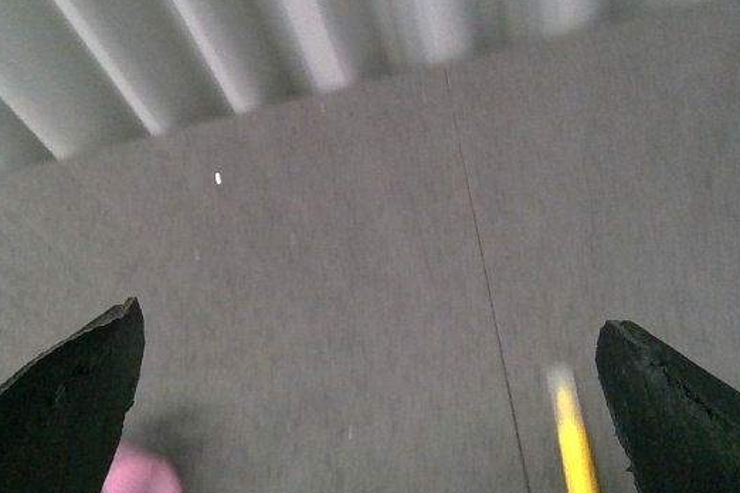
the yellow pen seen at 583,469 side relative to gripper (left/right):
right
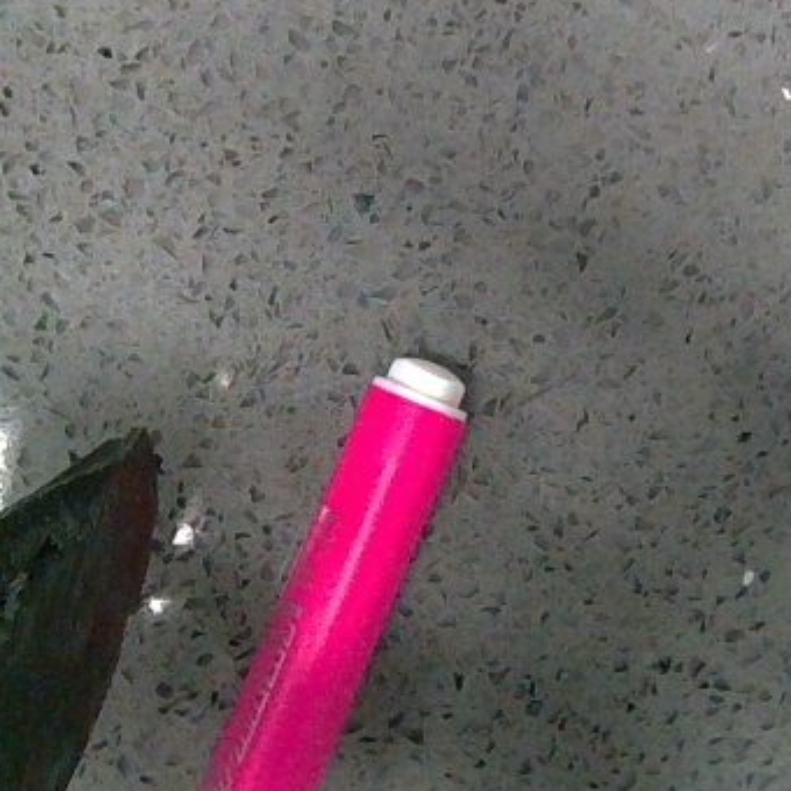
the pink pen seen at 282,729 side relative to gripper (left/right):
left
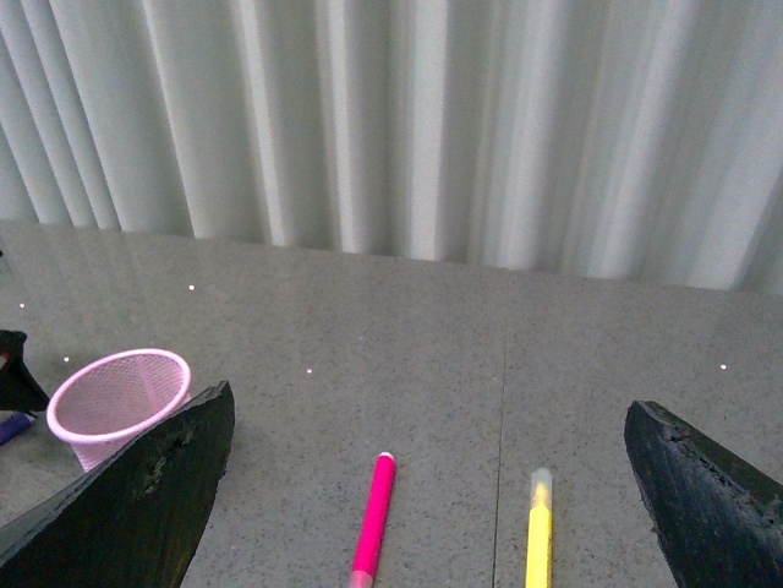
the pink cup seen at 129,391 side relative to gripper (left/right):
left
